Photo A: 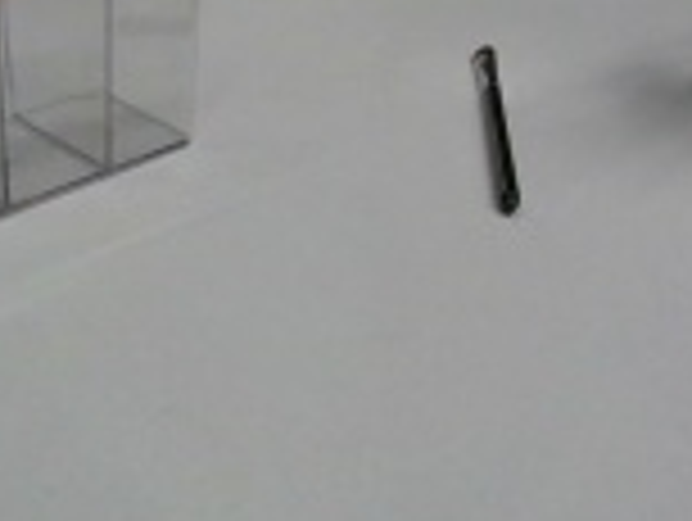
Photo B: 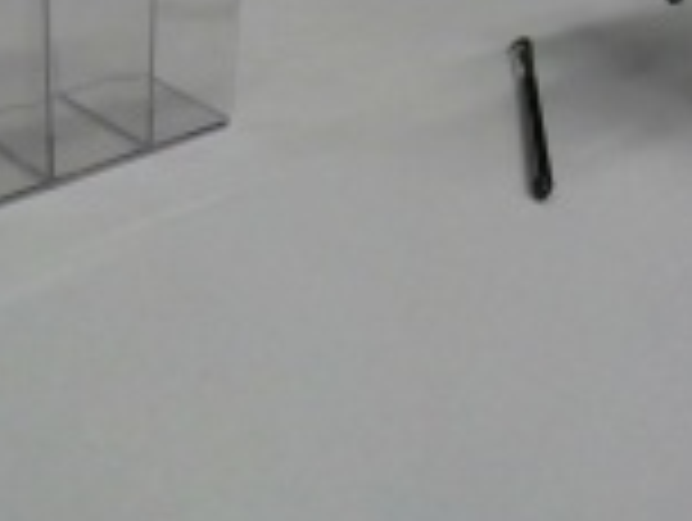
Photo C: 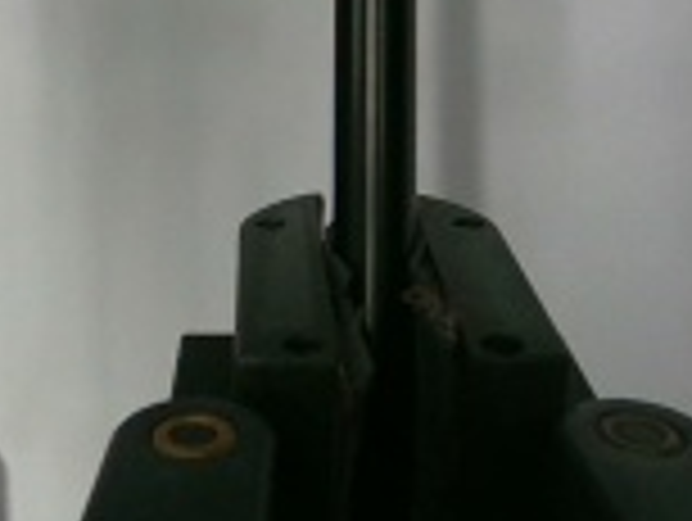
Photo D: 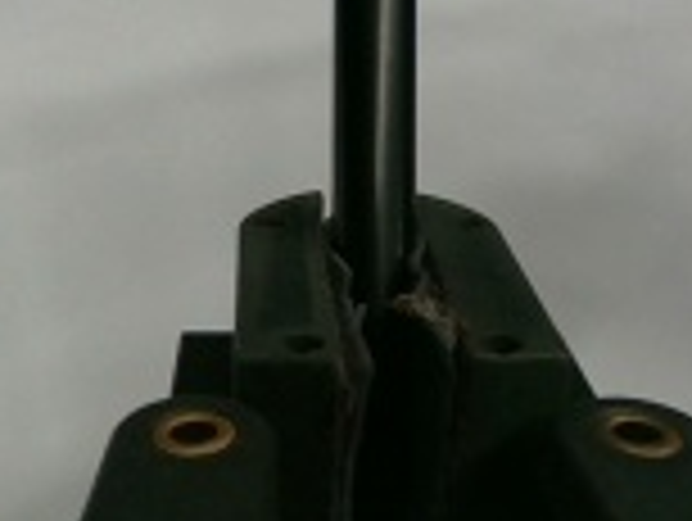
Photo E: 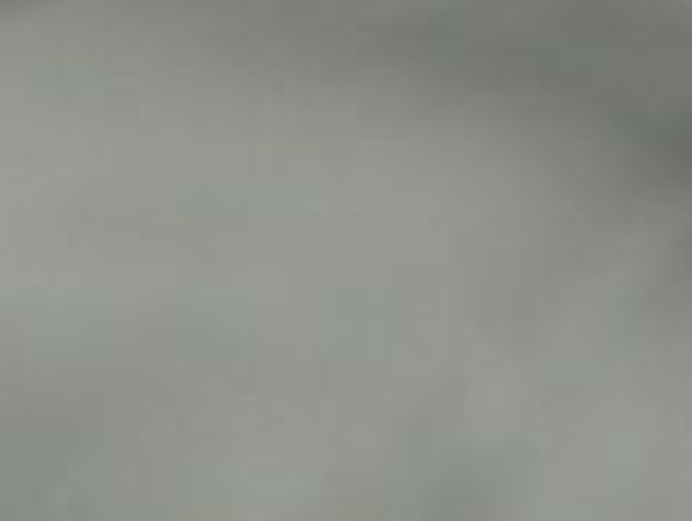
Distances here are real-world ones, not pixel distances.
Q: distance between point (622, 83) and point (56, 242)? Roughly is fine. 17 centimeters
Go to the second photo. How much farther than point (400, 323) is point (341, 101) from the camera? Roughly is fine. 12 centimeters
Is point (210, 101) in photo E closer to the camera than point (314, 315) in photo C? no
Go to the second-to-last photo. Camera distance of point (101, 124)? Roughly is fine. 26 centimeters
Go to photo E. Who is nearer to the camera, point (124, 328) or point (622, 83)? point (124, 328)
